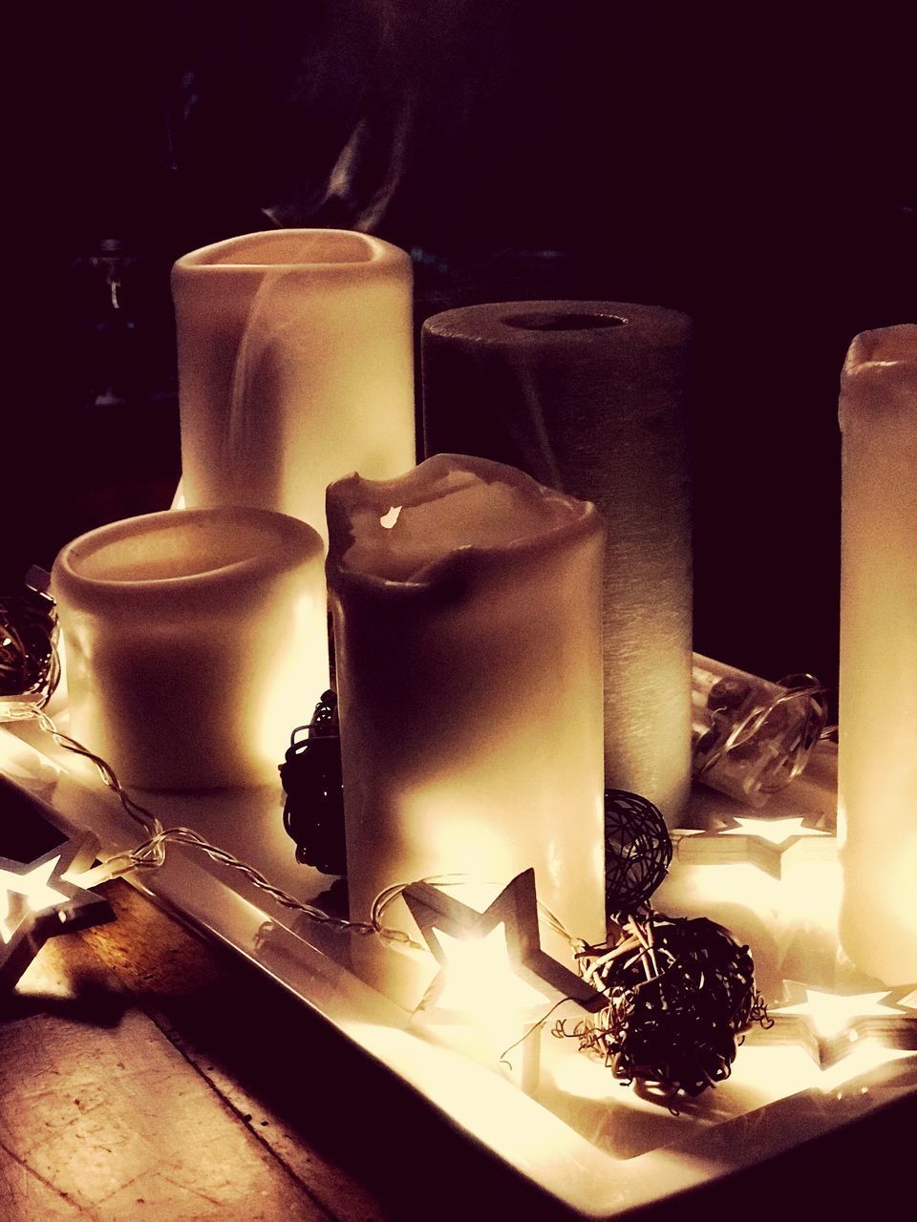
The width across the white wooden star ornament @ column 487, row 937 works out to 2 inches.
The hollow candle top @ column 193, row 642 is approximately 3 inches in width.
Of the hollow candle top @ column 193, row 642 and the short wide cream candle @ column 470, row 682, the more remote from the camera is the hollow candle top.
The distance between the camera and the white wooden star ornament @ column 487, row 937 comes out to 22 inches.
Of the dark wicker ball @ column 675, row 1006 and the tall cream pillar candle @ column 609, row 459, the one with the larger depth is the tall cream pillar candle.
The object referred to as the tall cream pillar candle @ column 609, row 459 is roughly 6 inches long.
